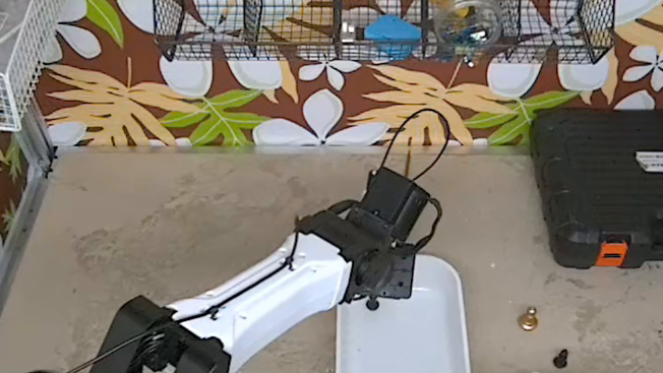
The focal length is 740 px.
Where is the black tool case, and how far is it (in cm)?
(645, 187), 110.7 cm
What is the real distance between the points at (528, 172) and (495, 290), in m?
0.239
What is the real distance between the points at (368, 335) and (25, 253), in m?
0.538
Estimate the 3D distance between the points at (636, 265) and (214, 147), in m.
0.711
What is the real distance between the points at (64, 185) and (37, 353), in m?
0.315
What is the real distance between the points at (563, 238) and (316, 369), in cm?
39.0
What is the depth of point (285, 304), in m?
0.600
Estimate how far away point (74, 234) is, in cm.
112.9
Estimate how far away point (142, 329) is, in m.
0.531
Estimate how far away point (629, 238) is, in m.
1.033
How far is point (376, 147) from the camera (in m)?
1.268
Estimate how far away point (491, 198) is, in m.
1.183
